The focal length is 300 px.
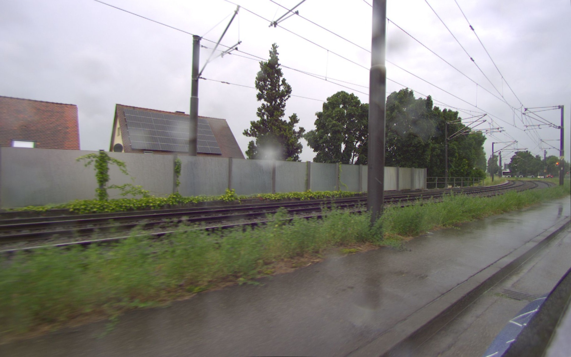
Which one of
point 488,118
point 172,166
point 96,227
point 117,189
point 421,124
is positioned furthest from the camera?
point 488,118

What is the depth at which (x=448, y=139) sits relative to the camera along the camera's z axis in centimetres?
3265

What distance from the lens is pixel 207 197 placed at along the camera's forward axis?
12.5 m

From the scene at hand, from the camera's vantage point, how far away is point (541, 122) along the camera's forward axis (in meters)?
26.6

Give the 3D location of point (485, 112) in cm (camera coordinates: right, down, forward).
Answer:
(2062, -606, 2984)

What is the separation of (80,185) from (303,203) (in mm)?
9357

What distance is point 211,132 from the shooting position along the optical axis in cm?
3051

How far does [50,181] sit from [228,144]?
71.5ft

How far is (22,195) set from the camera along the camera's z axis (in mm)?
8742

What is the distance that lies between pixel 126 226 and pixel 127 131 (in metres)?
20.7

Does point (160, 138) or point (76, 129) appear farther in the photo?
point (160, 138)

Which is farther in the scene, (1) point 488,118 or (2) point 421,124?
(1) point 488,118

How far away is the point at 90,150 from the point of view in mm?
9863

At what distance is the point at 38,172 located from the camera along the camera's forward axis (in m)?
8.99

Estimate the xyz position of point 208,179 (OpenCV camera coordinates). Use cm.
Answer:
(-310, 18, 1256)

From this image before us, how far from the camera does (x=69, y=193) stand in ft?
31.1

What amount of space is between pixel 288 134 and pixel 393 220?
1949 cm

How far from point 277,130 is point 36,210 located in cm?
1878

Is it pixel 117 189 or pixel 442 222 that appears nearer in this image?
pixel 442 222

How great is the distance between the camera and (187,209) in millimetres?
10915

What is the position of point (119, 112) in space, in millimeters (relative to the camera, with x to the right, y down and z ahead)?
(-14477, -5340, 26352)

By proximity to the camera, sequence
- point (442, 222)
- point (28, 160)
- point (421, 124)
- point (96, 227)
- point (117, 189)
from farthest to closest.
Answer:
point (421, 124) → point (117, 189) → point (28, 160) → point (442, 222) → point (96, 227)

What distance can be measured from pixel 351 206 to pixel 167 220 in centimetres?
504
